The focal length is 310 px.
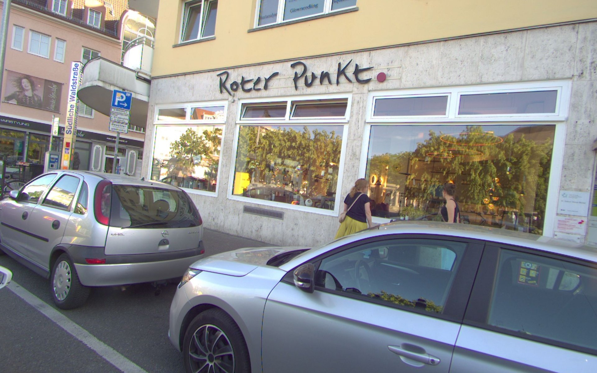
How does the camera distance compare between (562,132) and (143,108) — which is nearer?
(562,132)

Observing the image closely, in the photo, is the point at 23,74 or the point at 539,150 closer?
the point at 539,150

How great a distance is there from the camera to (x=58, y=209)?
11.4 feet

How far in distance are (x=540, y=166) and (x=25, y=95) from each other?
29016 millimetres

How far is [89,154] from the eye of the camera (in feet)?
78.8

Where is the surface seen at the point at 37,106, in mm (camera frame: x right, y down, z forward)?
(-18582, -6044, 21692)

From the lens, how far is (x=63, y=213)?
338cm

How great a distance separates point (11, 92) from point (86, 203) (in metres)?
25.4

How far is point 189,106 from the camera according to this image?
9.25 metres

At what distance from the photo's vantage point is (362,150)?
6.38 m

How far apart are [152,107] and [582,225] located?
1113 centimetres

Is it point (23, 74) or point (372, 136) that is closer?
point (372, 136)

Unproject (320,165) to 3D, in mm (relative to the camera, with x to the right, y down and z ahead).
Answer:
(826, -1158, 12453)

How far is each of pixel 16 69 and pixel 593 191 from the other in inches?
1176

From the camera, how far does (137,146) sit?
2567 centimetres

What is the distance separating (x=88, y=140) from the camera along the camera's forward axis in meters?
23.7

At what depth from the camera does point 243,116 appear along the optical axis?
26.9 ft

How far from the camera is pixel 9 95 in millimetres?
20715

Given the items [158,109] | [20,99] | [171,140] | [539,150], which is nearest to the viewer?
[539,150]

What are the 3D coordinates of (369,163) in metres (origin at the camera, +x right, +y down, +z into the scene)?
(1.49, -0.65, 6.58)

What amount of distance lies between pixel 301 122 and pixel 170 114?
5.68 meters

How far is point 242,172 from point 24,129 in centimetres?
2206

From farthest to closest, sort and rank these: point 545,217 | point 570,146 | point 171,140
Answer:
point 171,140, point 545,217, point 570,146
